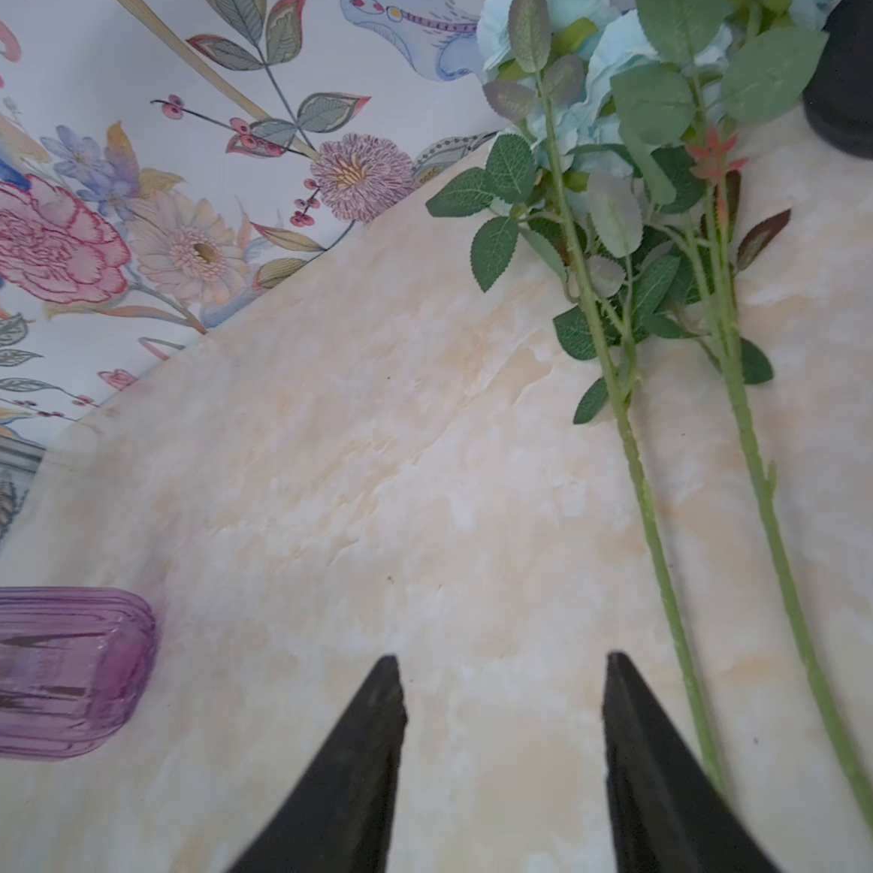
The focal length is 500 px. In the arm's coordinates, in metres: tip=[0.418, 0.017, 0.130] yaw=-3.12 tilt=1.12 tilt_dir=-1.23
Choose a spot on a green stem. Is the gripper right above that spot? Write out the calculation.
Green stem: at (720, 301)
Where the gripper would land: (683, 716)
Error right in the image ~ 0.048 m
Error up in the image ~ 0.140 m
Image right, in the arm's axes = (cos(yaw), sin(yaw)) = (cos(-3.12), sin(-3.12)) = (-1.000, -0.022)
Image up, in the arm's axes = (-sin(yaw), cos(yaw)) = (0.022, -1.000)
Move = error right * image right + error up * image up = 0.048 * (-1.000, -0.022) + 0.140 * (0.022, -1.000) = (-0.045, -0.141) m
Target = tip + move = (0.418, 0.017) + (-0.045, -0.141) = (0.373, -0.124) m
Distance to move = sqrt((-0.045)**2 + (-0.141)**2) = 0.148 m
Lined up (within 0.02 m)? 0.148 >= 0.02, so no
